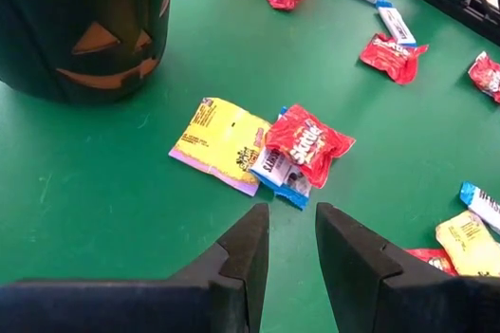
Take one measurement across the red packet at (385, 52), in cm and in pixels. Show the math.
Actual size ≈ 6.8 cm
Edge pixels: (368, 44), (416, 66)
Apparent size = √((416 − 368)² + (66 − 44)²) = 53 px
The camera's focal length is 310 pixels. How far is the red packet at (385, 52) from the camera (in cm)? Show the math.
Distance from the camera = focal length × actual size ÷ apparent size = 310 × 6.8 ÷ 53 = 39.8 cm
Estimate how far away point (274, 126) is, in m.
0.291
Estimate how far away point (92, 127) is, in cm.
26.4
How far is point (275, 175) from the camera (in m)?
0.274
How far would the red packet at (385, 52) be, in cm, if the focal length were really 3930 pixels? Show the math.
Distance from the camera = focal length × actual size ÷ apparent size = 3930 × 6.8 ÷ 53 = 504.2 cm
